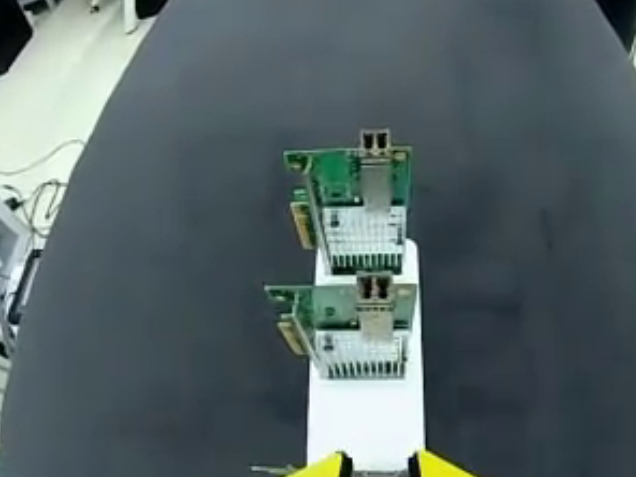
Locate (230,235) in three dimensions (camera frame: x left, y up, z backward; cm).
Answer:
(7.6, 0.4, -39.3)

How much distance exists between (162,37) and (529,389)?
0.649m

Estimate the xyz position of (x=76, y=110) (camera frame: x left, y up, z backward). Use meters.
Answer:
(1.183, 0.638, -1.922)

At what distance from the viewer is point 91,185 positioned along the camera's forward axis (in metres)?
0.465

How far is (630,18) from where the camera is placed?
2.965 ft

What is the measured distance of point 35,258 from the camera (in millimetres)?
976

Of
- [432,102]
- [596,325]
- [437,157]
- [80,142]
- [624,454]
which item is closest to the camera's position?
[624,454]

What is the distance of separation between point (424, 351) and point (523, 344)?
0.073 m

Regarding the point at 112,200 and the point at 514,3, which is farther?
the point at 514,3

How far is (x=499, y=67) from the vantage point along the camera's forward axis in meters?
0.459

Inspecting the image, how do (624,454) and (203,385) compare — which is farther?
(203,385)

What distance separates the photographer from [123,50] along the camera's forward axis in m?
2.127

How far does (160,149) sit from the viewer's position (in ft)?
1.546

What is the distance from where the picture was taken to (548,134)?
0.397 m

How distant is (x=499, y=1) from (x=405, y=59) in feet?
0.665

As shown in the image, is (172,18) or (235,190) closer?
(235,190)

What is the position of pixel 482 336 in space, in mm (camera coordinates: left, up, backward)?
(-118, -70, -307)

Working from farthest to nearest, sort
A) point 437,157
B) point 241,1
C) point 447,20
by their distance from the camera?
point 241,1
point 447,20
point 437,157

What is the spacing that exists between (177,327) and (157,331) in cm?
1.9

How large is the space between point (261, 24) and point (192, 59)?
0.102 meters

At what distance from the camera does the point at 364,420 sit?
0.290m

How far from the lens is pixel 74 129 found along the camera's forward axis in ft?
6.040

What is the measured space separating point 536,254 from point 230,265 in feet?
0.819
